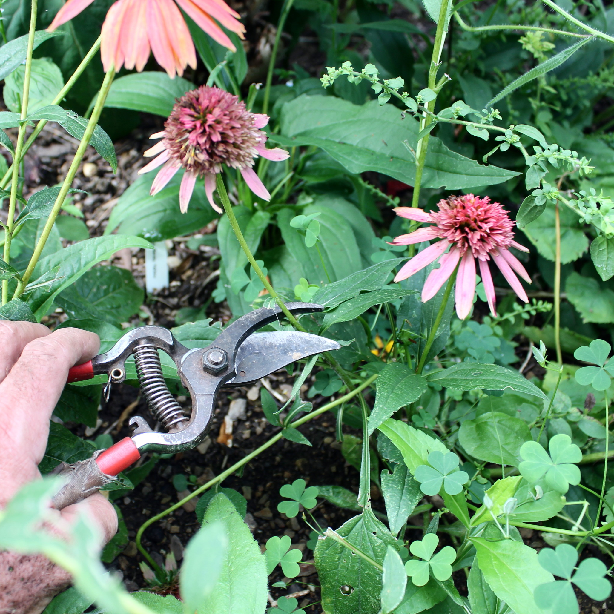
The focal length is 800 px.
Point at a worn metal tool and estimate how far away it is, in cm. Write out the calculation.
Pixel: (196, 377)
Edges: (55, 471), (320, 305)
Size in the image = √((320 − 55)² + (471 − 305)²) = 313 px
Real size ≈ 14.5 cm
Distance = focal length × real size ÷ size in the image = 800 × 14.5 ÷ 313 = 37.1 cm
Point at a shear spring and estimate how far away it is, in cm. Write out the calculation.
Pixel: (157, 387)
Edges: (139, 345), (175, 429)
Size in the image = √((175 − 139)² + (429 − 345)²) = 91 px
Real size ≈ 4.1 cm
Distance = focal length × real size ÷ size in the image = 800 × 4.1 ÷ 91 = 36.0 cm
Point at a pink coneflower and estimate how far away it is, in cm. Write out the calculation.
Pixel: (210, 143)
Edges: (139, 170), (267, 123)
Size in the image = √((267 − 139)² + (170 − 123)²) = 136 px
Real size ≈ 6.0 cm
Distance = focal length × real size ÷ size in the image = 800 × 6.0 ÷ 136 = 35.3 cm
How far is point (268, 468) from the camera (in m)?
0.49
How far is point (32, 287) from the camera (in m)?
0.40
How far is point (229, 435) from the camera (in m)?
0.52
